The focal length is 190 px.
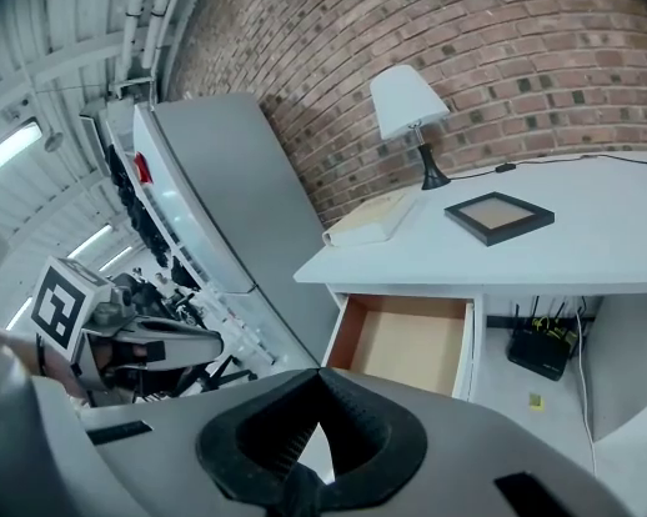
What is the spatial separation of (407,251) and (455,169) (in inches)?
21.72

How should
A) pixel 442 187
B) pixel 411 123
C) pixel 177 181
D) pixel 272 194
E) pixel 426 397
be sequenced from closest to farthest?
pixel 426 397, pixel 411 123, pixel 442 187, pixel 177 181, pixel 272 194

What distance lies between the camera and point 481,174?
1.449 ft

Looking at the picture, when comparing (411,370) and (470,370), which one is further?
(411,370)

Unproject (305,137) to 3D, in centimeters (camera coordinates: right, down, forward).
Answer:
(-8.8, -59.3, 85.3)

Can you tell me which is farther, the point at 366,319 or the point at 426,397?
the point at 366,319

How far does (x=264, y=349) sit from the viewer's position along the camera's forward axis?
4.163 feet

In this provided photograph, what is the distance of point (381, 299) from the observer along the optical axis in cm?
46.0

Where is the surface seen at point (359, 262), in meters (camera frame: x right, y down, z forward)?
(0.063, 0.007, 0.329)

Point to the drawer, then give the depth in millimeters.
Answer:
[414,345], 390 millimeters

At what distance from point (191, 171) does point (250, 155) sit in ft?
0.892

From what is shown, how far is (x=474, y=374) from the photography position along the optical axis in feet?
1.035

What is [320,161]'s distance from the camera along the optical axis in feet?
2.907

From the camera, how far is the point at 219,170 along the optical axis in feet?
2.138

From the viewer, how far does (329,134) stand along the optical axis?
778 millimetres

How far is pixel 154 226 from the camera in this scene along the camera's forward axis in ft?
2.849

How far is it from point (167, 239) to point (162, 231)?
0.052 m

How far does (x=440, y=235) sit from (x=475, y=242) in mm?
65
